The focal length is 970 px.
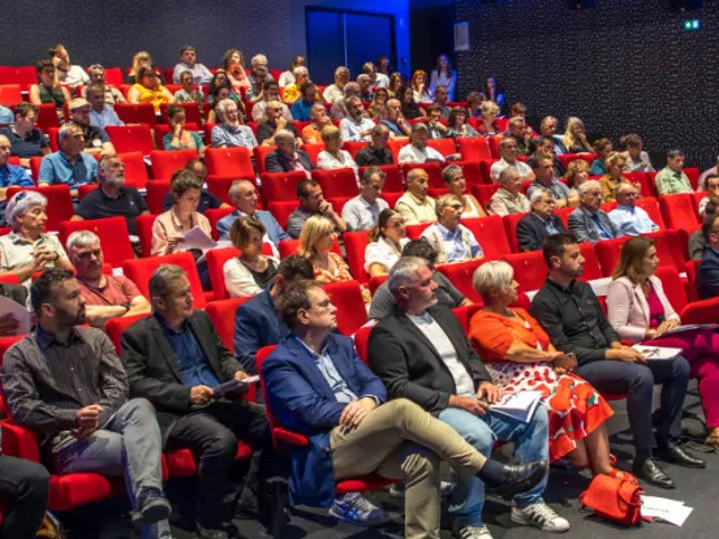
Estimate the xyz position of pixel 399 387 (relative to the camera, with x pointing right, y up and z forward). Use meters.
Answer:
(0.14, -0.41, 3.42)

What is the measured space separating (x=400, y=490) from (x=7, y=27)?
8.64 m

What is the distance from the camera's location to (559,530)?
3.37 m

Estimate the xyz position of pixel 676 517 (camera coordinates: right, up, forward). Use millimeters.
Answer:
(1130, -885, 3401)

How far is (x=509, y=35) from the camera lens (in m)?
12.5

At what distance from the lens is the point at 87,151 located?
22.2 feet

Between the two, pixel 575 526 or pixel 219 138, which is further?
pixel 219 138

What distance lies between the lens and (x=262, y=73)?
33.2 ft

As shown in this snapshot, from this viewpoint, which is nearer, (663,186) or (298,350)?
(298,350)

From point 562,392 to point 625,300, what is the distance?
91 cm

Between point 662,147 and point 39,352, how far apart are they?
890 cm

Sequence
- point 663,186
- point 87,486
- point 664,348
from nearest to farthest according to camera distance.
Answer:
1. point 87,486
2. point 664,348
3. point 663,186

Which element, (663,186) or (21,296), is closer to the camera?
(21,296)

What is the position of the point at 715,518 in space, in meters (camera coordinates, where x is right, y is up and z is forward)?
(1.27, -0.89, 3.39)

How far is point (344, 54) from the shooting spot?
1365 centimetres

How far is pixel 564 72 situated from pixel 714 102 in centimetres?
220

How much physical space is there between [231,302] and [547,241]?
4.38ft

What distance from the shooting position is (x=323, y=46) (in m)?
13.4

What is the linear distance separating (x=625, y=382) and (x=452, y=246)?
2079 mm

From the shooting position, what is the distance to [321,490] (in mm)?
3212

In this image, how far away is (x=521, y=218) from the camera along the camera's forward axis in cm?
626

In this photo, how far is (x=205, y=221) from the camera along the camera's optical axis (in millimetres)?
5447

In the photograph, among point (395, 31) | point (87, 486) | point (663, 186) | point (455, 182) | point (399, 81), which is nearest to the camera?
point (87, 486)
